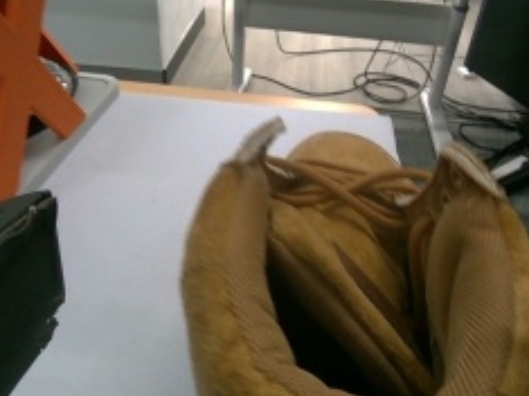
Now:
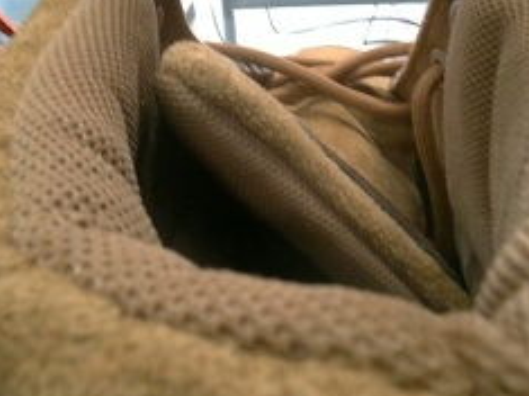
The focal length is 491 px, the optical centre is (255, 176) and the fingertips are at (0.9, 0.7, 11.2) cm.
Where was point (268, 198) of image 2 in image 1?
[323, 312]
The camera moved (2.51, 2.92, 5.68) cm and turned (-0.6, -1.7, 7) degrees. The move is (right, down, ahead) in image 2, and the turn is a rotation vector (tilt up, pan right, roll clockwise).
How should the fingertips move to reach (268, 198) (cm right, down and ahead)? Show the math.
Same point in image 1: (323, 312)
Lens distortion: small
Without the rotation = (323, 312) rotated by (0.6, 1.7, -7) degrees = (353, 297)
Shift in y = 297 - 198 = 99 px
Pixels from centre = 297 - 176 = 121 px
Depth = (focal length · move down - pixels from centre · move ahead) / shift = (491 · 2.92 - 121 · 5.68) / 99 = (1433.72 - 687.28) / 99 = 746.44 / 99 = 7.5 cm
Right of the camera = (x - centre x) · depth / focal length = (268 - 255) · 7.5 / 491 = 0.2 cm
Down from the camera = (y - centre y) · depth / focal length = (198 - 176) · 7.5 / 491 = 0.3 cm
Offset = (right, down, depth) - fingertips = (0.2, 0.3, 7.5) - (0.9, 0.7, 11.2) = (-0.7, -0.4, -3.7) cm
Between the fingers? maybe
